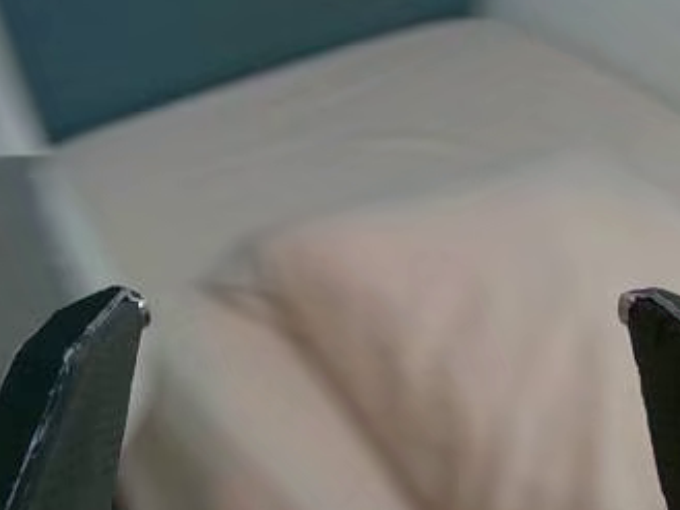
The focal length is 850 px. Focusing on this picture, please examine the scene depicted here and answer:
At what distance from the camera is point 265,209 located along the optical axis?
2.779 feet

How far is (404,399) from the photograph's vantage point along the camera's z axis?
0.588 m

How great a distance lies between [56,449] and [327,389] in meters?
0.579

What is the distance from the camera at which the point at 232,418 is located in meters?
0.635

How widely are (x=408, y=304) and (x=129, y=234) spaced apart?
308 millimetres

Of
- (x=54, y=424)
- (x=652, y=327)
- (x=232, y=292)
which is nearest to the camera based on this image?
(x=54, y=424)

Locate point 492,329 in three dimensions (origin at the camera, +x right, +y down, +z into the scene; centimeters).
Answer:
(10.5, 5.1, 59.2)

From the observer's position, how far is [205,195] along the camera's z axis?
0.851 metres

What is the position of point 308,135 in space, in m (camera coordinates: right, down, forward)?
(-0.036, -0.138, 0.966)

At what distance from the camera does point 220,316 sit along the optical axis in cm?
71.6

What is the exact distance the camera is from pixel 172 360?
67.3 centimetres

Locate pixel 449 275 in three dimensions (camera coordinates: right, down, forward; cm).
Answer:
(8.0, 1.5, 62.8)

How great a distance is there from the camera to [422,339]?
59.2cm

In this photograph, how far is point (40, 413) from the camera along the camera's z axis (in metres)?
0.080

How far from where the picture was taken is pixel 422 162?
0.959 m

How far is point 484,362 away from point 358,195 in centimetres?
35.4

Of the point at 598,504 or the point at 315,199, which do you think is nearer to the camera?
the point at 598,504

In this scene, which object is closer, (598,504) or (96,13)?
(598,504)

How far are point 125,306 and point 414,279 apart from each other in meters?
0.527

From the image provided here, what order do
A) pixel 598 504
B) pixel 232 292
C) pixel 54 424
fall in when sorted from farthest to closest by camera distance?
pixel 232 292, pixel 598 504, pixel 54 424

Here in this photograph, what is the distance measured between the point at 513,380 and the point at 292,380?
0.599 ft

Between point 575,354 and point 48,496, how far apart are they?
53.6 centimetres

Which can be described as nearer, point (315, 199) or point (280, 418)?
point (280, 418)
